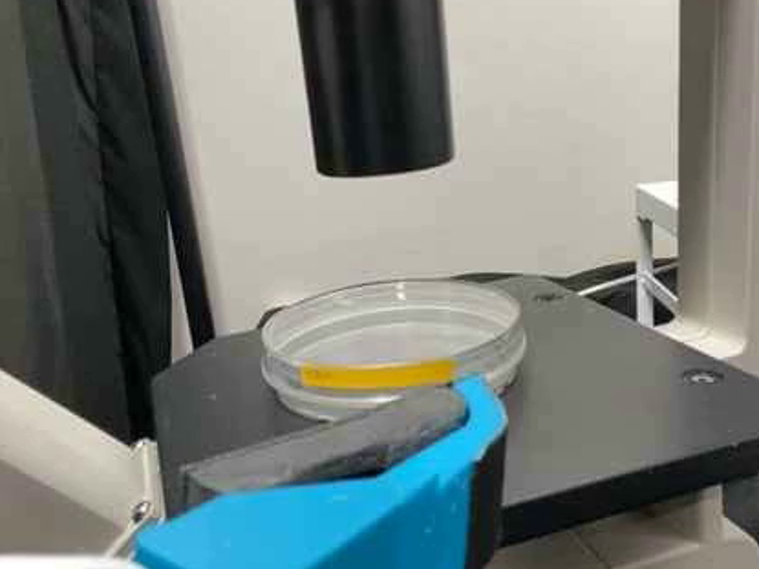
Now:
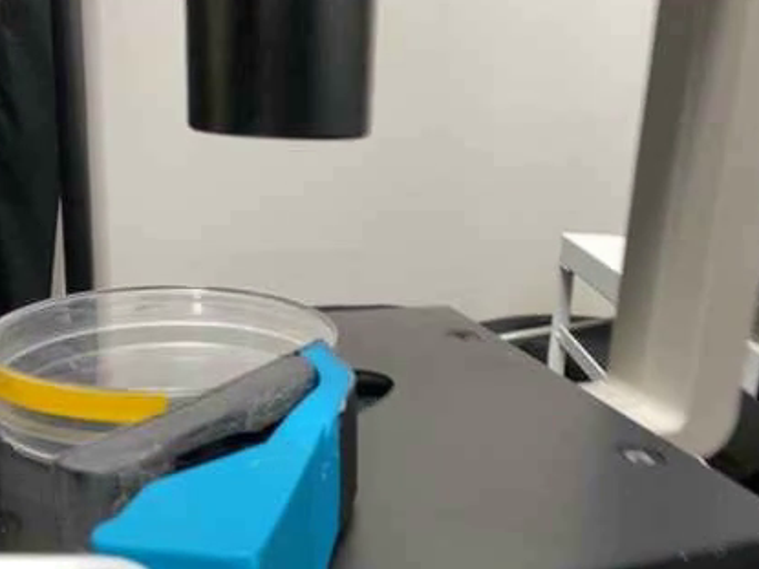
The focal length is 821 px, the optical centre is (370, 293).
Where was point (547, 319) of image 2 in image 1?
[631, 267]
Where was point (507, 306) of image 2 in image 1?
[591, 259]
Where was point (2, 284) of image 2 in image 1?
[128, 303]
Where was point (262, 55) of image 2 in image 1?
[368, 116]
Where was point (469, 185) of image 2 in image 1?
[541, 149]
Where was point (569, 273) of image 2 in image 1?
[647, 221]
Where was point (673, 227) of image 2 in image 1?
[715, 185]
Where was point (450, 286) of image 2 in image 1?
[536, 247]
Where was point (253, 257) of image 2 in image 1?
[346, 246]
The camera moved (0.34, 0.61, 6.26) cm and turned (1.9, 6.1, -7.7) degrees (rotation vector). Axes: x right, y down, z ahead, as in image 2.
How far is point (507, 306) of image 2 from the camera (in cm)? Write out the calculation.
Match in image 1: (591, 259)
Lens distortion: small
Without the rotation = (591, 259) rotated by (-1.9, -6.1, 7.7) degrees = (500, 310)
Disparity in x = 500 - 507 = -7 px, too small to triangulate
Estimated depth ≈ 100.1 cm
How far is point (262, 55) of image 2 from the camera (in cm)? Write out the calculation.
Match in image 1: (368, 116)
Lens distortion: small
Without the rotation = (368, 116) rotated by (-1.9, -6.1, 7.7) degrees = (303, 139)
Disparity in y = 139 - 55 = 84 px
Pixels from centre = 139 - 293 = -154 px
Depth = (focal length × move down - pixels from centre × move ahead) / disparity = (821 × 0.61 - (-154) × 6.26) / 84 = (500.81 - (-964.04)) / 84 = 1464.85 / 84 = 17.4 cm
